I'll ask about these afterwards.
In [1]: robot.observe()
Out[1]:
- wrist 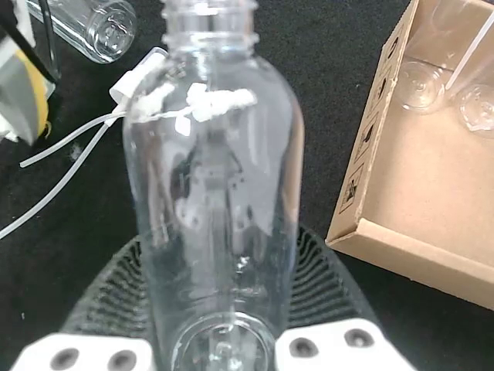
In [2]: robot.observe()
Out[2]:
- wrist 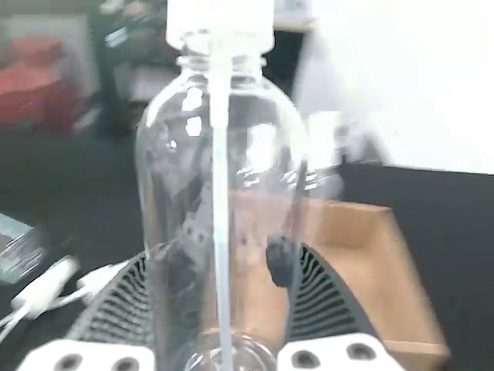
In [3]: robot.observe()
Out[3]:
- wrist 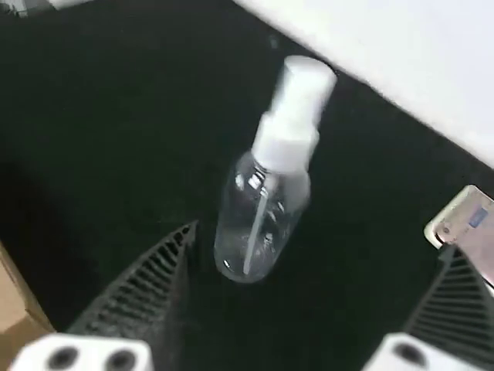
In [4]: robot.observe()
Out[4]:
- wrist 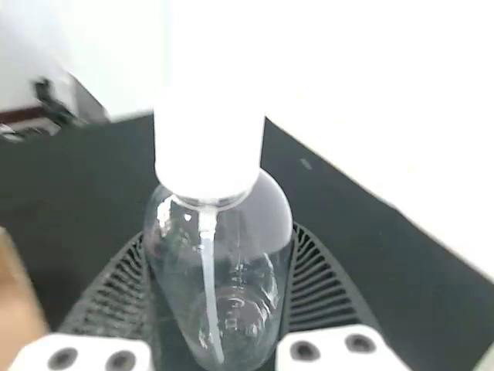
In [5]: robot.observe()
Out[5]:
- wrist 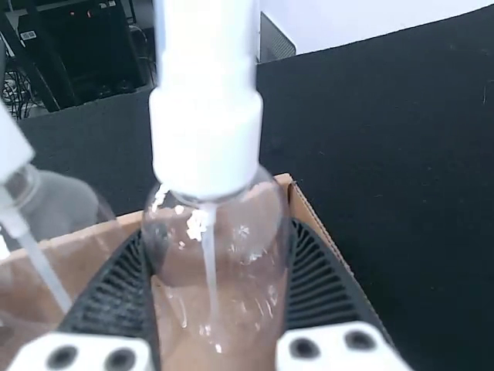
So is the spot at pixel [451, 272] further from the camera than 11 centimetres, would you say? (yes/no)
Yes

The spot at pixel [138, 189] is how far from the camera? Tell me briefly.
That's 22 centimetres.

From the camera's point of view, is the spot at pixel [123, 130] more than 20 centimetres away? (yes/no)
Yes

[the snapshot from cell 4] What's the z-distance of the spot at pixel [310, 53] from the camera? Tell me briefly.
Around 43 centimetres.

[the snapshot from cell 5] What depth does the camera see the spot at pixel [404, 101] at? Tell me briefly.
Close to 26 centimetres.

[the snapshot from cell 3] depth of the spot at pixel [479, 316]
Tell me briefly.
Estimated at 8 centimetres.

